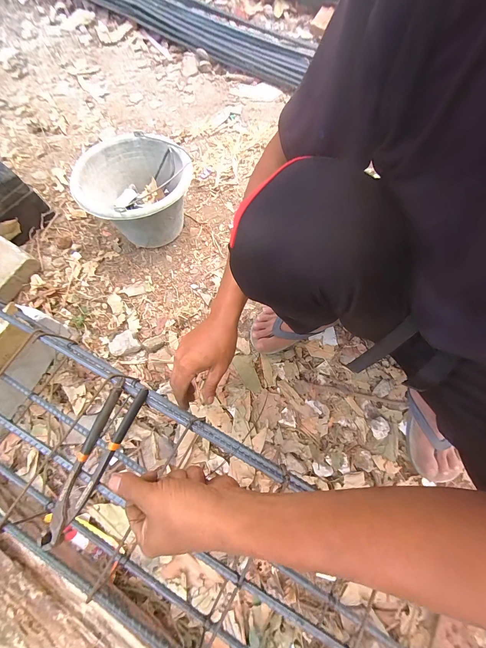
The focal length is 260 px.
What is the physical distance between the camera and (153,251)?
0.662m

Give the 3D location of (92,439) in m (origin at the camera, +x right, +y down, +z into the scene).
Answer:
(-0.208, 0.160, 0.354)

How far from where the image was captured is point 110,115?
78.7cm

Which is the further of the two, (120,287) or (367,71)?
(120,287)

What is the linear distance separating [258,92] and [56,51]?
2.119 ft

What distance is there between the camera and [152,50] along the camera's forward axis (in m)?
0.861

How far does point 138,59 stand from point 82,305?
2.848 ft

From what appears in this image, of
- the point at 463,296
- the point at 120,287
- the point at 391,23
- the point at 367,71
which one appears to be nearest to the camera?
the point at 391,23

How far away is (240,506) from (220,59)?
3.964ft

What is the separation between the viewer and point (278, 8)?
104.6cm

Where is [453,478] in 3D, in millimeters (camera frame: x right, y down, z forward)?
(397, 291, 486)

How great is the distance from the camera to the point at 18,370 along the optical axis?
20.01 inches

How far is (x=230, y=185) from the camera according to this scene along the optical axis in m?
0.723

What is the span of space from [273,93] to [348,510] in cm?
112.0

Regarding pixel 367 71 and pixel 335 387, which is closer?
pixel 367 71

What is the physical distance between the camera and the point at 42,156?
729 mm

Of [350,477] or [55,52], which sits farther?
[55,52]

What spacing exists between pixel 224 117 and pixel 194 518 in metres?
1.009

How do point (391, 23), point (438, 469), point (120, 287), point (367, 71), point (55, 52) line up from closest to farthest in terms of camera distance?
point (391, 23) < point (367, 71) < point (438, 469) < point (120, 287) < point (55, 52)

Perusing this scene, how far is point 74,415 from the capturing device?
553mm

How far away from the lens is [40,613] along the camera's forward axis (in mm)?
394

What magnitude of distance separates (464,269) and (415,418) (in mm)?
416

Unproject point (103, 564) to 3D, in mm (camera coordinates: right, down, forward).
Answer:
(-250, 430, 460)
